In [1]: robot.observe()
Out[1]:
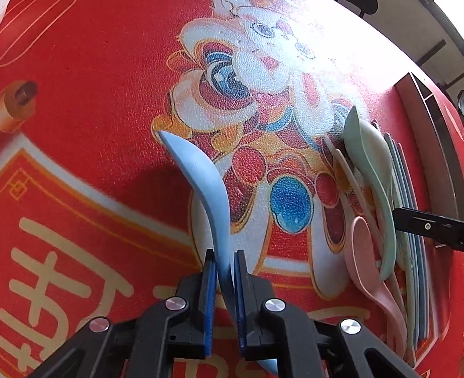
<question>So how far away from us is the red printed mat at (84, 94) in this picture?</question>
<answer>13.6 centimetres</answer>
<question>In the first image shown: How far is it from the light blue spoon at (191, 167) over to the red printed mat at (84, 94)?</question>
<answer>10.0 centimetres</answer>
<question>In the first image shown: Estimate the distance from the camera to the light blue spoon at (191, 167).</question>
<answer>10.8 centimetres</answer>
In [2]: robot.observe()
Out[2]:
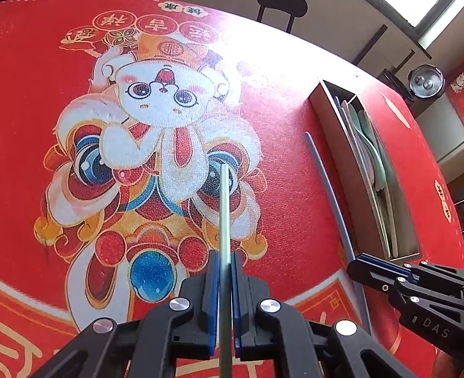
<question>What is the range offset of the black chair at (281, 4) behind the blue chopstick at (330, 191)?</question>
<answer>49.8 centimetres</answer>
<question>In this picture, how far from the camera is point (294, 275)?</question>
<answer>21.2 centimetres</answer>
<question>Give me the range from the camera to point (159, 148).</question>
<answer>22.2 centimetres</answer>
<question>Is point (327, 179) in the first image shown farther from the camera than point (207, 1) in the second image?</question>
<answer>no</answer>
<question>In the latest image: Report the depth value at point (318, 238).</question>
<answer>24.2 centimetres</answer>
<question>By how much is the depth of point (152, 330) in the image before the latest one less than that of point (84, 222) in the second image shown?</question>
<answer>10.3 centimetres</answer>
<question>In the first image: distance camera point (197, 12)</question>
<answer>20.6 centimetres</answer>
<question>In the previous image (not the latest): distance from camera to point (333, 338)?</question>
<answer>6.5 centimetres</answer>
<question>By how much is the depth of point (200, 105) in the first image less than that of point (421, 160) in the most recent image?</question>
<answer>31.1 centimetres</answer>
